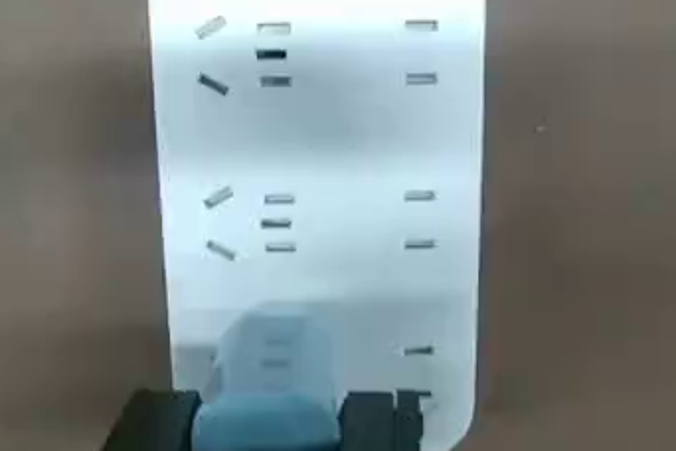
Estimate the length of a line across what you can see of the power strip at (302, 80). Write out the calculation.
True size ≈ 7.7 cm
Edges: (155, 80), (481, 80)
Size in the image = 481 − 155 = 326 px
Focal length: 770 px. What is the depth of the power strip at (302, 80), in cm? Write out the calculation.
Distance from the camera = focal length × true size / size in the image = 770 × 7.7 / 326 = 18.2 cm
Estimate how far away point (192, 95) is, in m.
0.182
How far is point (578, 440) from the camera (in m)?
0.230
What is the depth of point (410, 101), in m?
0.183
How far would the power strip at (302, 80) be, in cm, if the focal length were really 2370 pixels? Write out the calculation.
Distance from the camera = focal length × true size / size in the image = 2370 × 7.7 / 326 = 56.0 cm
